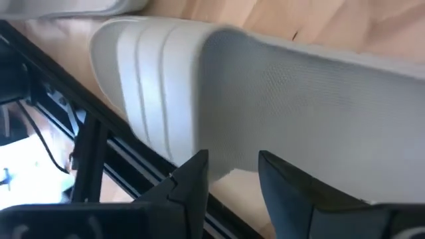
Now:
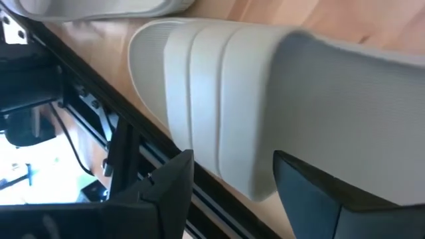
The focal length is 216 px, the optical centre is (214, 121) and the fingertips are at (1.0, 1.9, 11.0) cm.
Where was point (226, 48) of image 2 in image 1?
[164, 45]
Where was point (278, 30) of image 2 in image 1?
[207, 27]
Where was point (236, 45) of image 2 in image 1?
[172, 42]
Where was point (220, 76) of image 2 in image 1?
[161, 70]
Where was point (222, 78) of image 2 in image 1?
[163, 72]
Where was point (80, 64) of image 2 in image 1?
[46, 62]
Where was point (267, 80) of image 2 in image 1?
[198, 76]
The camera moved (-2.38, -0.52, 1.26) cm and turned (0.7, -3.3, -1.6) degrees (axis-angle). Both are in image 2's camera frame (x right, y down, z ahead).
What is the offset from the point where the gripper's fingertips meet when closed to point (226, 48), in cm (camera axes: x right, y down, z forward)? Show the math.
Same point in image 1: (164, 45)
Lens distortion: small
Corrected for the turn = (164, 45) rotated by (-0.7, 3.3, 1.6) degrees = (179, 48)
Shift in x = 179 − 226 = -47 px
Pixels from centre = 179 − 214 = -35 px
Depth = (focal length × move right − pixels from centre × move ahead) / shift = (216 × (-2.38) − (-35) × 1.26) / (-47) = (-514.08 − (-44.1)) / (-47) = -469.98 / (-47) = 10.0 cm
Right of the camera = (x − centre x) × depth / focal length = (226 − 214) × 10.0 / 216 = 0.6 cm
Down from the camera = (y − centre y) × depth / focal length = (48 − 121) × 10.0 / 216 = -3.4 cm
From the fingertips = (right, down, depth) − fingertips = (0.6, -3.4, 10.0) − (1.0, 1.9, 11.0) = (-0.4, -5.3, -1.0) cm
Between the fingers? no
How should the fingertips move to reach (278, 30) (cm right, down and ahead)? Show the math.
Same point in image 1: (207, 27)
Lens distortion: small
Corrected for the turn = (207, 27) rotated by (-0.7, 3.3, 1.6) degrees = (222, 30)
Shift in x = 222 − 278 = -56 px
Pixels from centre = 222 − 214 = 8 px
Depth = (focal length × move right − pixels from centre × move ahead) / shift = (216 × (-2.38) − 8 × 1.26) / (-56) = (-514.08 − 10.08) / (-56) = -524.16 / (-56) = 9.4 cm
Right of the camera = (x − centre x) × depth / focal length = (278 − 214) × 9.4 / 216 = 2.8 cm
Down from the camera = (y − centre y) × depth / focal length = (30 − 121) × 9.4 / 216 = -4.0 cm
From the fingertips = (right, down, depth) − fingertips = (2.8, -4.0, 9.4) − (1.0, 1.9, 11.0) = (1.8, -5.9, -1.6) cm
Between the fingers? no
